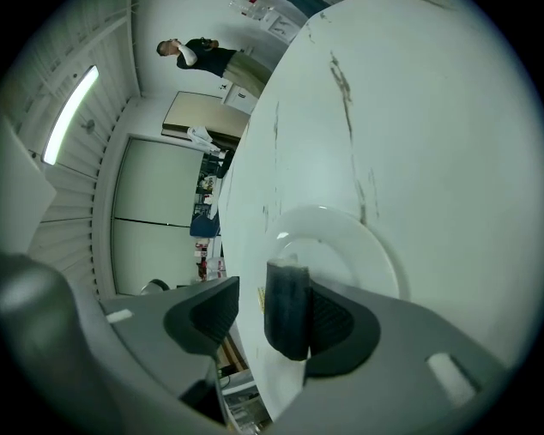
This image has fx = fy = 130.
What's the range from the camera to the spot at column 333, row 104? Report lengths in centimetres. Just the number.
10.9

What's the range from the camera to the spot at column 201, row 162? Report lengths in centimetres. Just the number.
281.1

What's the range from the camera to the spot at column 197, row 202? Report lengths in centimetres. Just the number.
289.0

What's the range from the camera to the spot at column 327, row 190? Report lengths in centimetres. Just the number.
11.4

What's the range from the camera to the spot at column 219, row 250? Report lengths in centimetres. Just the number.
296.0

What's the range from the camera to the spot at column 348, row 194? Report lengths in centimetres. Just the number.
9.7

